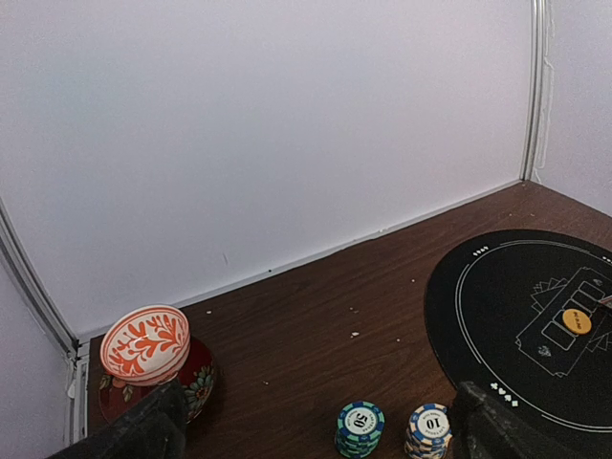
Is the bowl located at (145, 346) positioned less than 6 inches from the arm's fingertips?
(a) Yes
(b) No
b

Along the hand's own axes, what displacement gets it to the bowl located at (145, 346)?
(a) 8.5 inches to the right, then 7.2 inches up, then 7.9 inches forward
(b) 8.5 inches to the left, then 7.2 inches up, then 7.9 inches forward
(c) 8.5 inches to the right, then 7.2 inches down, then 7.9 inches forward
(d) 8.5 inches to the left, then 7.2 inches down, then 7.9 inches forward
d

